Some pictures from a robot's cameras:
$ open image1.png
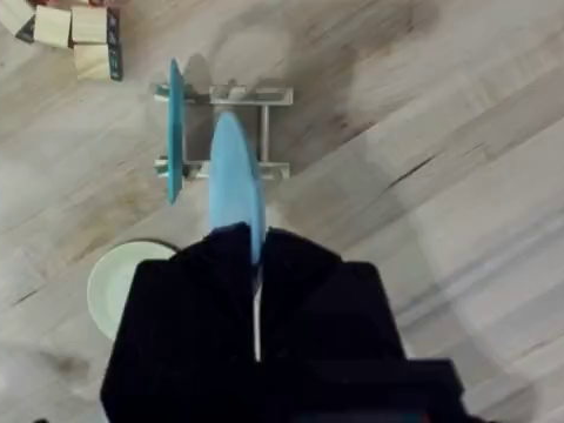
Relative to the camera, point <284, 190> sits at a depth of 421 mm.
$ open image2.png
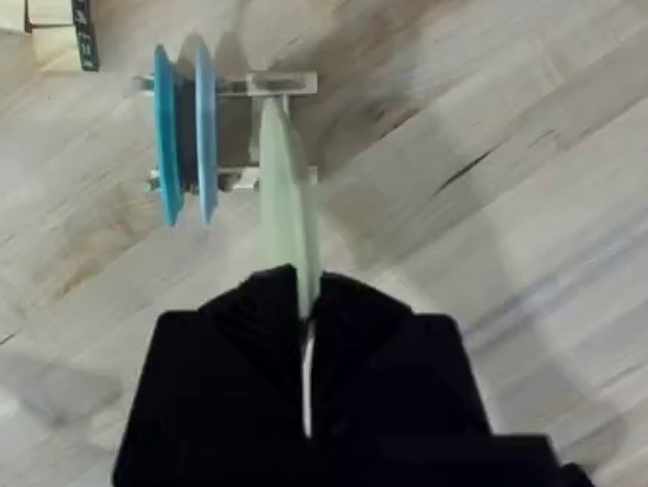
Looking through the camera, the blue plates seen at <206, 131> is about 323 mm away.
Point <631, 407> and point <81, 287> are 480 mm apart.
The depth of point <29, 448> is 462 mm.
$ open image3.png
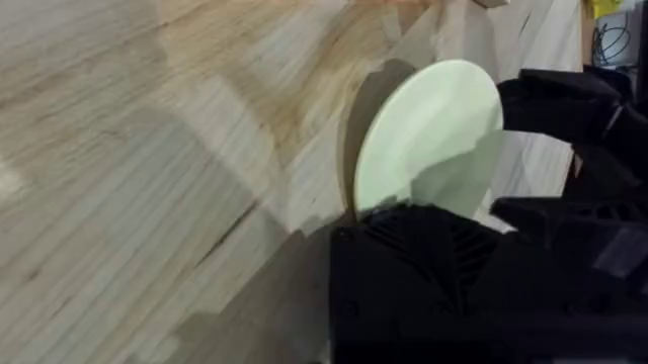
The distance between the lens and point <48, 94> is 92 mm.
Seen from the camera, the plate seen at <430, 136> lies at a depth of 193 mm.
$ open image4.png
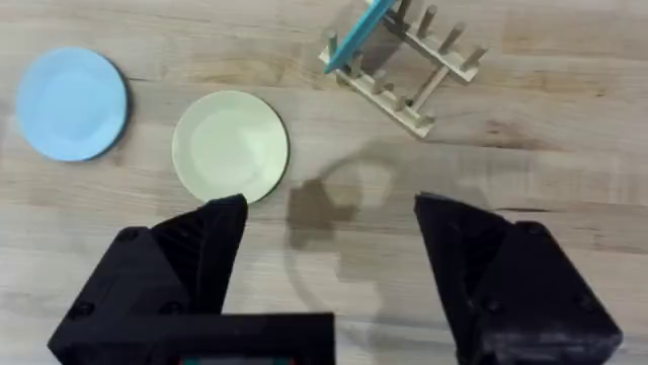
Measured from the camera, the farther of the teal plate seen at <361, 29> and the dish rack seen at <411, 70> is the dish rack.
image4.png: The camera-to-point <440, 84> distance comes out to 359 mm.
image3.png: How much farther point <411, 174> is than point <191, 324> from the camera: 67 mm.
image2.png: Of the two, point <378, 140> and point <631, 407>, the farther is point <631, 407>.
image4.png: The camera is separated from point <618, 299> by 350 mm.
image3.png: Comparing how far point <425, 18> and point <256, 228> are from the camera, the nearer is point <256, 228>.
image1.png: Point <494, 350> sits 463 mm from the camera.
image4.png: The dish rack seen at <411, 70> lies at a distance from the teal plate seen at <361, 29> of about 119 mm.
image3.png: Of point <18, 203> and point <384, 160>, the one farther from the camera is point <384, 160>.
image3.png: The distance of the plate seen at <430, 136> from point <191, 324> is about 142 mm.
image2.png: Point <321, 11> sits 388 mm from the camera.
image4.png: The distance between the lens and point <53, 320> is 381 mm.
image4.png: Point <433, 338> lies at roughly 359 mm from the camera.
